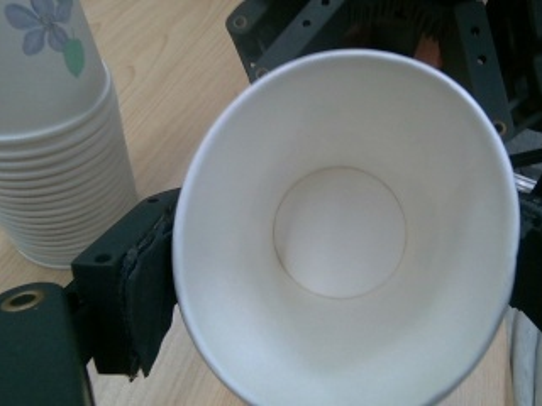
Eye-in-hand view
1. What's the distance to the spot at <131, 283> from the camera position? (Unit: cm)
Approximately 7.1 cm
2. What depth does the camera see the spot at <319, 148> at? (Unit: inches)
Approximately 3.9 in
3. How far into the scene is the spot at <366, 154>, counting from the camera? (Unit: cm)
Approximately 9.9 cm
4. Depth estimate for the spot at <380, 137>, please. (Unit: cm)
Approximately 9.2 cm
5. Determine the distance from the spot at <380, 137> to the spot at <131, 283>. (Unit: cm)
Approximately 6.6 cm
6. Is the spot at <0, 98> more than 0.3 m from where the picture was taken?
No
